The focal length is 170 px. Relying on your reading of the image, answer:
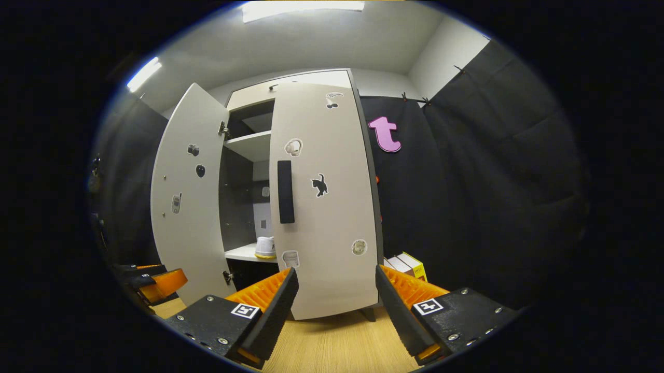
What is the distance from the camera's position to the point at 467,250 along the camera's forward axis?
2.037 feet

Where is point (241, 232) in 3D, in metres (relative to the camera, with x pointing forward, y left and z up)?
(0.592, 0.377, -0.199)

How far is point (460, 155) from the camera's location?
27.67 inches

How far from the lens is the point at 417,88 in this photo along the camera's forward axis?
1.391m

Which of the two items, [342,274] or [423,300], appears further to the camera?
[342,274]

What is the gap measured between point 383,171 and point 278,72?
1795mm

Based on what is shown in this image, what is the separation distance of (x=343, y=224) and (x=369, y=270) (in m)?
0.164

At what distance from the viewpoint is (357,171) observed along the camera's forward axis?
0.425 m

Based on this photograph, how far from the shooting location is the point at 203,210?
0.375 metres

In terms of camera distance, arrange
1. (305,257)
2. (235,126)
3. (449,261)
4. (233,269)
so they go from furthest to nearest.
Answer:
1. (449,261)
2. (235,126)
3. (233,269)
4. (305,257)

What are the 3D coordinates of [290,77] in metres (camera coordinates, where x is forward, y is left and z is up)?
(0.507, 0.172, 0.519)

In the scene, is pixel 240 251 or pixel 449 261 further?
pixel 449 261

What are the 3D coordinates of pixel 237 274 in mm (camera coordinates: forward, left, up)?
(462, 352, -354)

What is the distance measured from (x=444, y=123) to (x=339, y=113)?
810 mm

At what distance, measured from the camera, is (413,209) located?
0.827 metres

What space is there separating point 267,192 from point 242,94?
52.9cm

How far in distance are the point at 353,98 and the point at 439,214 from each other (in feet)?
2.650

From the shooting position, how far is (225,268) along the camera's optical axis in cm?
40.6

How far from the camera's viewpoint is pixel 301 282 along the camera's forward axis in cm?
36.5

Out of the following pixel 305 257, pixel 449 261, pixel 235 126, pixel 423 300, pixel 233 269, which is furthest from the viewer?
pixel 449 261

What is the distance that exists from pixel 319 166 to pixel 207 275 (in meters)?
0.494

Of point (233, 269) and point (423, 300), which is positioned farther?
point (233, 269)

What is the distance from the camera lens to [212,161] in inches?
16.92
